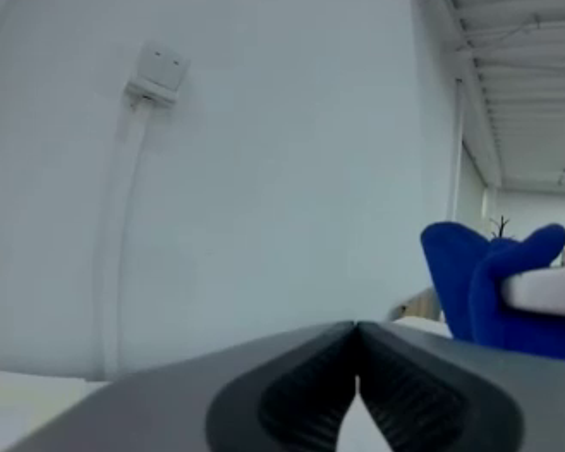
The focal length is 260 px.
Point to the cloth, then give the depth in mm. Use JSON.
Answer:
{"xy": [483, 286], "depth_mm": 125}

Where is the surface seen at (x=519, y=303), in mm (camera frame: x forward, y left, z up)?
(111, -135, -52)

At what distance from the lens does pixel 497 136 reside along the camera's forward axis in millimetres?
2562

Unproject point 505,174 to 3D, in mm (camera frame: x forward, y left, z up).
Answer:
(3526, -4035, 872)

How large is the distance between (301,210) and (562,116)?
3.258 meters

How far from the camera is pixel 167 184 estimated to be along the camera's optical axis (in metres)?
0.452

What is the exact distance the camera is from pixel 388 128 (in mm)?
921

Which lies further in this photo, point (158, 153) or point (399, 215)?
point (399, 215)

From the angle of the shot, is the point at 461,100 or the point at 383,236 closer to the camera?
the point at 383,236

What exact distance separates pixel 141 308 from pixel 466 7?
89.68 inches

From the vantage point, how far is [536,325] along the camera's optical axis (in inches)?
3.99

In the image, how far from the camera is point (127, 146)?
0.397m

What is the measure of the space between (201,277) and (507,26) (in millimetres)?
2343

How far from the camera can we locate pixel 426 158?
1265 millimetres

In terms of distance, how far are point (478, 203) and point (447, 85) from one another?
315.5 cm

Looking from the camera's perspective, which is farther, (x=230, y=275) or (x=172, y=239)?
(x=230, y=275)

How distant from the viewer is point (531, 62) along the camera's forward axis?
4.054 feet

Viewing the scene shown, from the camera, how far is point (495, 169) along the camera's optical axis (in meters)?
3.222
